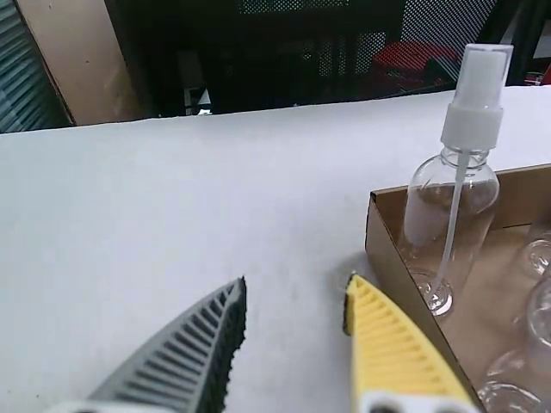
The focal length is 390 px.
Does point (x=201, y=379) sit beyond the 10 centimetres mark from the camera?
no

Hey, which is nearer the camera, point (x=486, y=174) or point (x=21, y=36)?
That would be point (x=486, y=174).

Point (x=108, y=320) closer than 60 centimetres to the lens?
yes

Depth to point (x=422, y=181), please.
Roughly 19.6 centimetres.

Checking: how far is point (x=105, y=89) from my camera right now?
126.2 centimetres or so.

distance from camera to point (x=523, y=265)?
Roughly 26.8 centimetres from the viewpoint.

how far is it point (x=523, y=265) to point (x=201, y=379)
Around 26.1 centimetres.

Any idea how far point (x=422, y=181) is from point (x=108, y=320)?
Somewhere around 21.3 centimetres.

